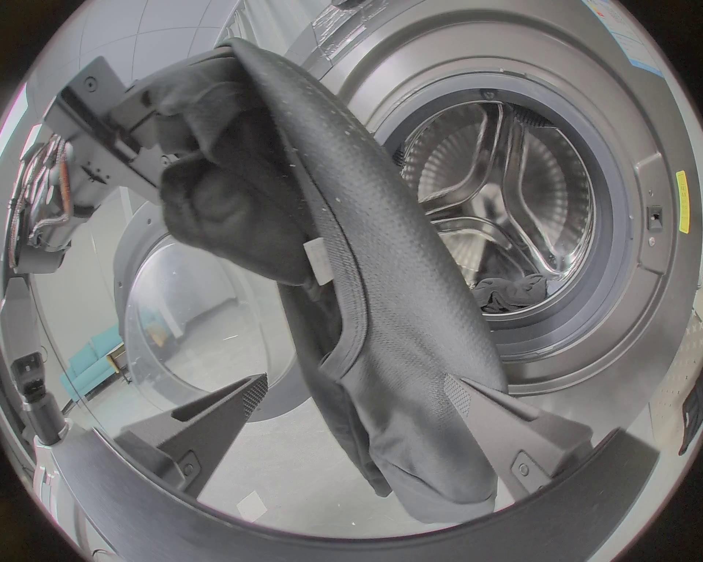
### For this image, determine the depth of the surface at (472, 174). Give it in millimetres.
The camera is 343 mm from the surface at (472, 174).

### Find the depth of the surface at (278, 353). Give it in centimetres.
About 29.1 cm.

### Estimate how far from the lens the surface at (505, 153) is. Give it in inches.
Looks like 10.8 in.

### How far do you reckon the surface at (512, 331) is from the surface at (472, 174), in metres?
Roughly 0.337 m in a straight line.

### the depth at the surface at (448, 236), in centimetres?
It's about 47.3 cm away.

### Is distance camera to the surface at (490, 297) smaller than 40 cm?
yep

